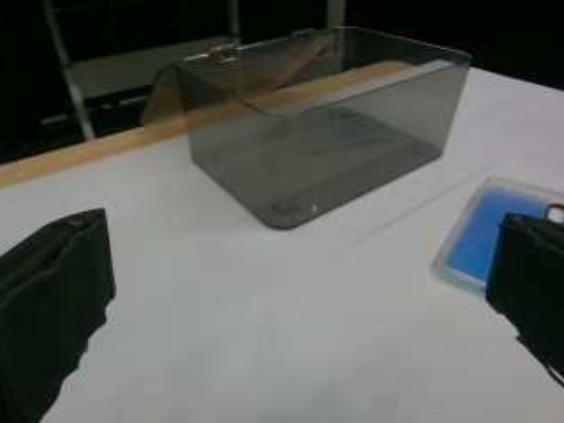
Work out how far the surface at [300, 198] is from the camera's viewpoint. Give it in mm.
296
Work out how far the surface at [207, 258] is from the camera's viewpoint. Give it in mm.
283
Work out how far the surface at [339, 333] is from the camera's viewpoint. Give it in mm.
233
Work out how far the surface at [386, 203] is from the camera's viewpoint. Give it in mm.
339
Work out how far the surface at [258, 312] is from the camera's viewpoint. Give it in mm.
244
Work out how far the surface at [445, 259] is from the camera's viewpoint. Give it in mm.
282
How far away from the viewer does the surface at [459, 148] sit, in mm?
418
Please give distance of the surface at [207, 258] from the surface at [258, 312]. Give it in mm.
64
